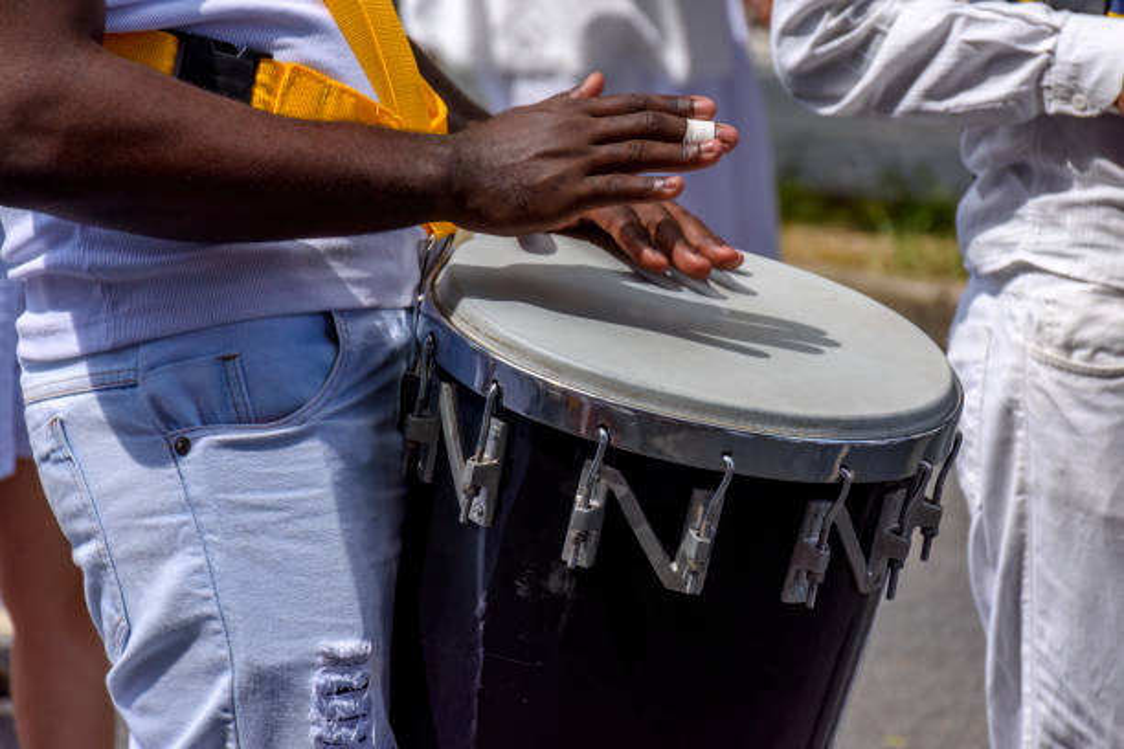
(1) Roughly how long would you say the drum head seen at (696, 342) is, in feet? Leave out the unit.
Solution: 1.2
